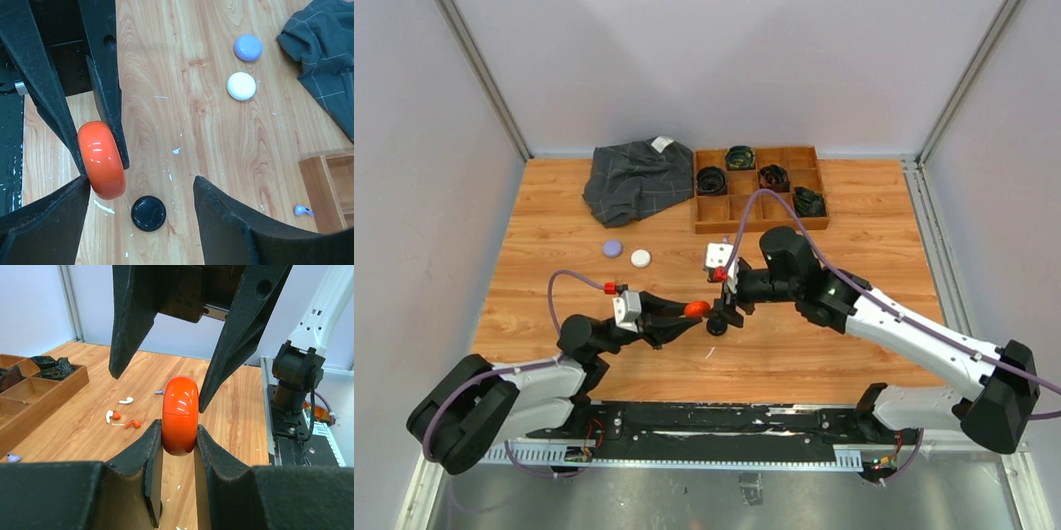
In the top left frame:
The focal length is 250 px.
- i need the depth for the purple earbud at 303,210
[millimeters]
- 376 millimeters
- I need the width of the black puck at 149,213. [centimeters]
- 4.7 centimeters
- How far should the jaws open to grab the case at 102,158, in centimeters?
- 2.1 centimeters
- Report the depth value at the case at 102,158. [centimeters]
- 13.3 centimeters
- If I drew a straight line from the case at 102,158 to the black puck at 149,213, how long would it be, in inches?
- 8.7 inches
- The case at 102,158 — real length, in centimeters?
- 4.7 centimeters
